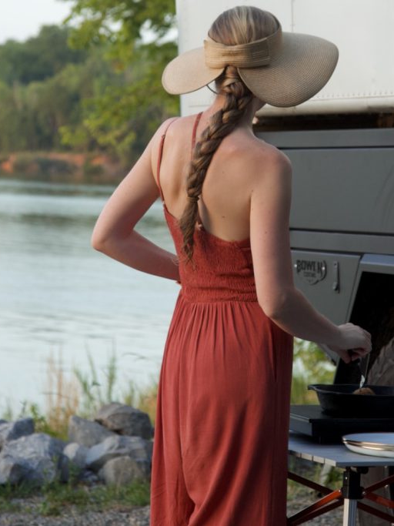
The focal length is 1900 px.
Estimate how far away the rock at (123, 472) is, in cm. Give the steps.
Endpoints: (97, 474), (149, 467)
True size ≈ 29.9 cm
Size in the image = √((149 − 97)² + (474 − 467)²) = 52 px
Distance = focal length × true size / size in the image = 1900 × 29.9 / 52 = 1092.5 cm
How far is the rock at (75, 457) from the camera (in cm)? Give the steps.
Endpoints: (75, 442), (76, 469)
True size ≈ 15.9 cm
Size in the image = √((76 − 75)² + (469 − 442)²) = 27 px
Distance = focal length × true size / size in the image = 1900 × 15.9 / 27 = 1118.9 cm
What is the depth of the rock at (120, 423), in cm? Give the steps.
Endpoints: (94, 416), (153, 428)
True size ≈ 39.6 cm
Size in the image = √((153 − 94)² + (428 − 416)²) = 60 px
Distance = focal length × true size / size in the image = 1900 × 39.6 / 60 = 1254.0 cm
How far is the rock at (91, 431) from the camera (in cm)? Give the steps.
Endpoints: (69, 420), (115, 434)
True size ≈ 30.7 cm
Size in the image = √((115 − 69)² + (434 − 420)²) = 48 px
Distance = focal length × true size / size in the image = 1900 × 30.7 / 48 = 1215.2 cm
